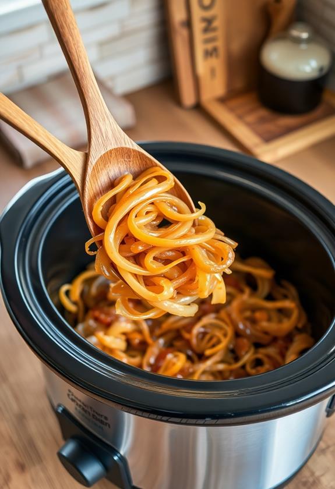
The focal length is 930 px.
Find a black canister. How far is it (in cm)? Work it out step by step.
Location: (293, 70)
Edges: (284, 113), (304, 23)
Apparent span = √((304 - 284)² + (113 - 23)²) = 92 px
Actual span ≈ 13.9 cm
Distance = focal length · actual span / apparent span = 930 · 13.9 / 92 = 140.5 cm
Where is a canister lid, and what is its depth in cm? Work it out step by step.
Location: (296, 54)
Edges: (260, 52), (331, 56)
Apparent span = √((331 - 260)² + (56 - 52)²) = 71 px
Actual span ≈ 10.6 cm
Distance = focal length · actual span / apparent span = 930 · 10.6 / 71 = 138.8 cm
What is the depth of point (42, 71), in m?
1.472
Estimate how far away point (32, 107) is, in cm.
141.6
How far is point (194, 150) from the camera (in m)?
1.117
